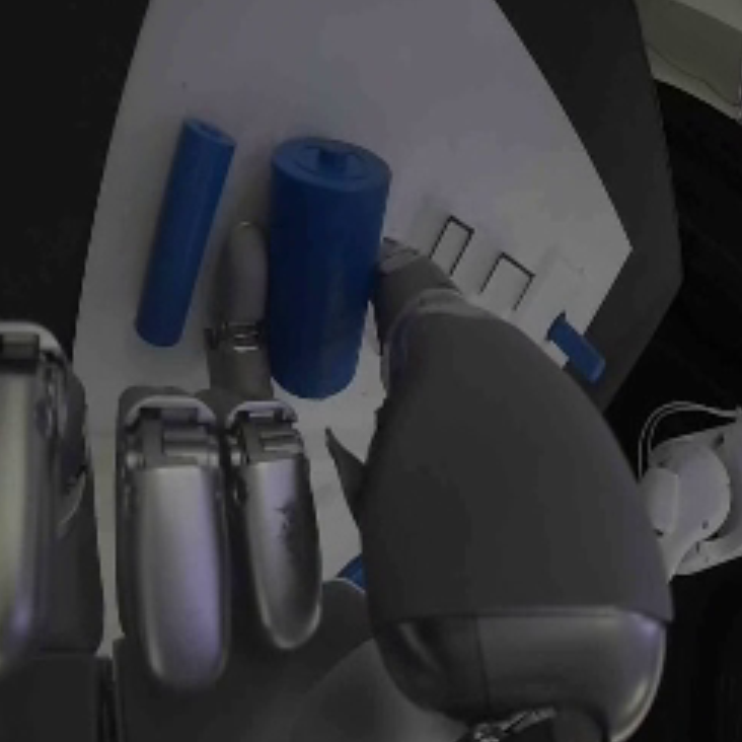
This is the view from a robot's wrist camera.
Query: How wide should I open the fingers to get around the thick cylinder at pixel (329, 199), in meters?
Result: 0.031 meters
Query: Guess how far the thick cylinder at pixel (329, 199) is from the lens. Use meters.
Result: 0.105 meters
